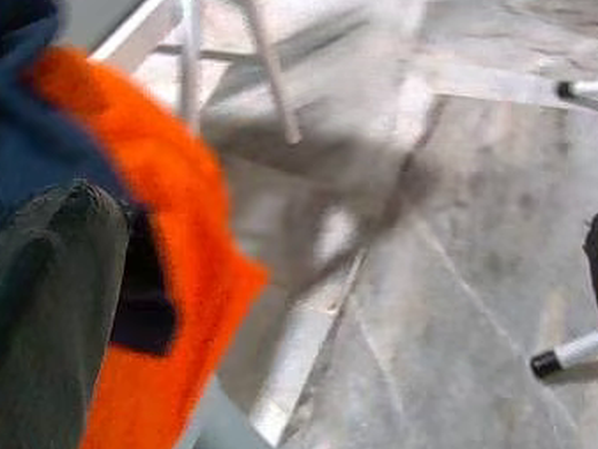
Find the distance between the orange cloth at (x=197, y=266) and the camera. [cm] 28 cm
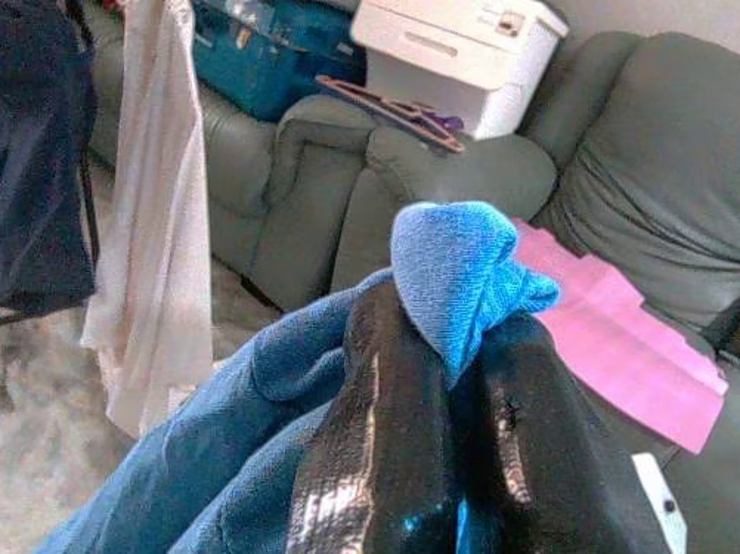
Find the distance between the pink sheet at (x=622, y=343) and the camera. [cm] 101 cm
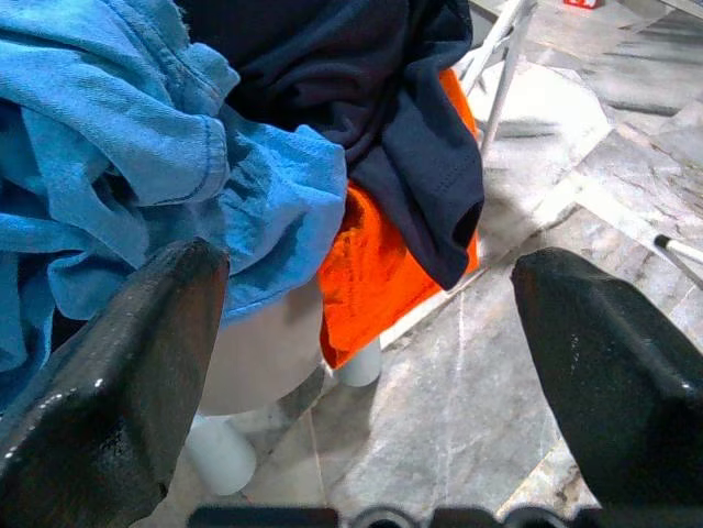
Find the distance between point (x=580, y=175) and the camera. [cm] 109 cm
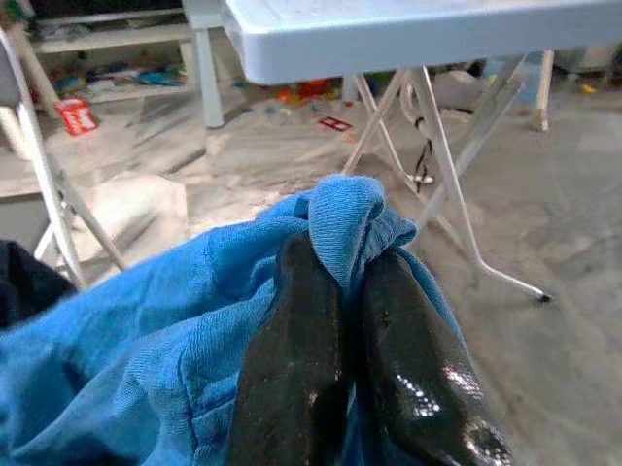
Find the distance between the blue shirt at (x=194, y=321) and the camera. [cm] 10 cm
